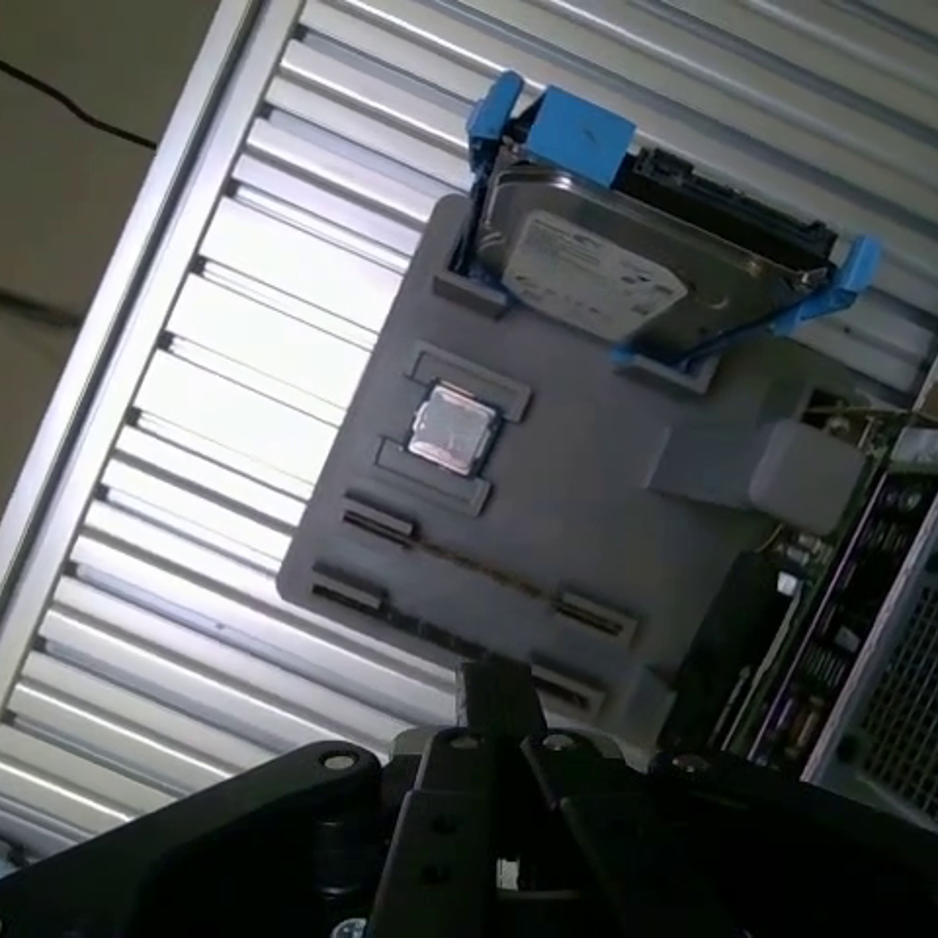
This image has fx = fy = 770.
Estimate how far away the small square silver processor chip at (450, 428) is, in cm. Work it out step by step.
Actual size ~ 3.6 cm
Edges: (416, 412), (488, 447)
Apparent size = sqrt((488 - 416)**2 + (447 - 412)**2) = 80 px
Depth = focal length * actual size / apparent size = 770 * 3.6 / 80 = 34.6 cm
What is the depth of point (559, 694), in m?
0.35
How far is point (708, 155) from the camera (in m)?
0.36
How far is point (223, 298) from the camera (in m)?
0.36
